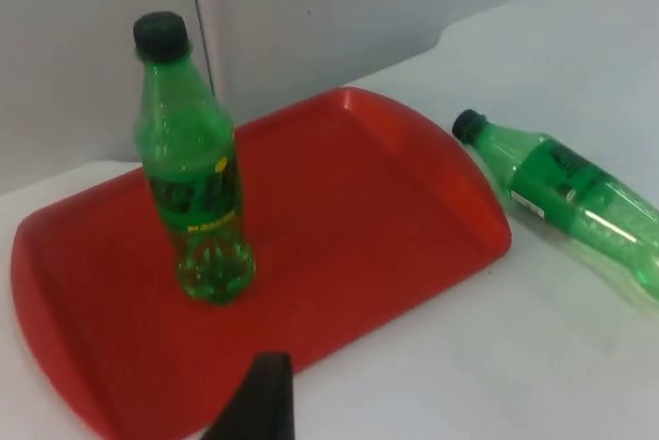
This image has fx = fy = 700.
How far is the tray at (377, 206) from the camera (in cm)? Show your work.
True span ≈ 38.7 cm
Opposite edges: (39, 365), (447, 133)
Span in the image = √((447 − 39)² + (365 − 133)²) = 469 px
Distance = focal length × true span / span in the image = 700 × 38.7 / 469 = 57.8 cm
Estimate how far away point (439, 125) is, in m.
0.694
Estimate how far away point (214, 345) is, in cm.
52.6
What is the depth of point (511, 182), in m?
0.590
